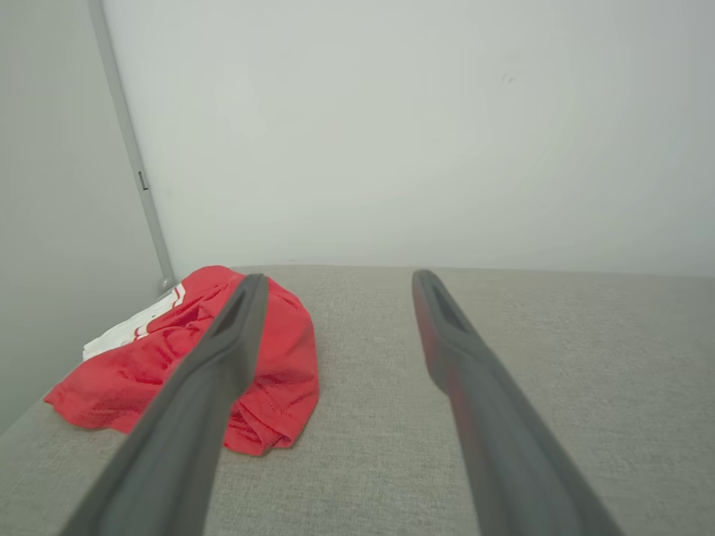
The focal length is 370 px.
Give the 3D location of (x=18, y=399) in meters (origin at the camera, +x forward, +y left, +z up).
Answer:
(0.479, 0.462, -0.180)

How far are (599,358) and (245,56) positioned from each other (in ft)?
2.118

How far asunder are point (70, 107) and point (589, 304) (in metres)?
0.787

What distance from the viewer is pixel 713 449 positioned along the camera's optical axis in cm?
23.3

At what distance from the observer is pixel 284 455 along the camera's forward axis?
251 mm

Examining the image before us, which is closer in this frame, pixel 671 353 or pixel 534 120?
pixel 671 353

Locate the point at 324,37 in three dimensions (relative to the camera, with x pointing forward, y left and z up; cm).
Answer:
(55.8, 5.3, 36.5)

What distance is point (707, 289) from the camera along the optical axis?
0.413 metres

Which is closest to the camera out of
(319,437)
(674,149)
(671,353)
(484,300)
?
(319,437)

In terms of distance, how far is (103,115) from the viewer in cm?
61.4

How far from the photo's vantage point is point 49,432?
0.953 ft

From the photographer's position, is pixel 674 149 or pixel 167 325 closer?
pixel 167 325

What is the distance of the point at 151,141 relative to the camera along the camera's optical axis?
675 mm

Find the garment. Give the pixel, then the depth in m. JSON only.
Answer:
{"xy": [276, 358], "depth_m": 0.273}

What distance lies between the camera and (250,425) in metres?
0.256

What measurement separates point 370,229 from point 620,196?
1.405 feet

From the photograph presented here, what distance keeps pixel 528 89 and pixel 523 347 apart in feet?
1.399

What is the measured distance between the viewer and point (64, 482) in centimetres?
24.8
